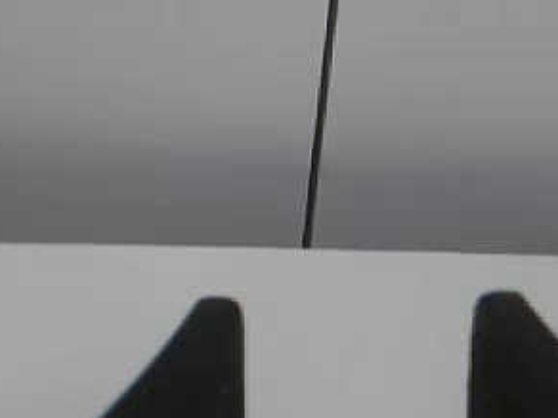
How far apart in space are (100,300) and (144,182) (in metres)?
0.119

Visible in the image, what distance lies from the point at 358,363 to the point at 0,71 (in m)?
0.275

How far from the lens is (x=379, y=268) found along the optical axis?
1.834ft

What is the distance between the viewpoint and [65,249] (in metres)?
0.562

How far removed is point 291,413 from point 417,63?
22.8cm

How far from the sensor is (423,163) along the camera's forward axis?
24.49 inches

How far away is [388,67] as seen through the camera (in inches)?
22.76

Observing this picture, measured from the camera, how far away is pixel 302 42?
0.565m

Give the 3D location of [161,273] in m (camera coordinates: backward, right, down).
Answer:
(-0.548, -0.066, 0.036)

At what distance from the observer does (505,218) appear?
0.651 metres

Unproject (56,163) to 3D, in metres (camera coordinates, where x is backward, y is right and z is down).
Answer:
(-0.617, -0.143, -0.030)

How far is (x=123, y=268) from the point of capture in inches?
21.68

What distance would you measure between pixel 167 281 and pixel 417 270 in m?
0.145

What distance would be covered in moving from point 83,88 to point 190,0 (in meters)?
0.090

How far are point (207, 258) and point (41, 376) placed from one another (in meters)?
0.117

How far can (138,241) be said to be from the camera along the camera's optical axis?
0.656m

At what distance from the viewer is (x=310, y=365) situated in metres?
0.499

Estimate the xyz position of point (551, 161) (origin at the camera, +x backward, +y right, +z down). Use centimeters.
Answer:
(-62.2, 18.2, -3.1)
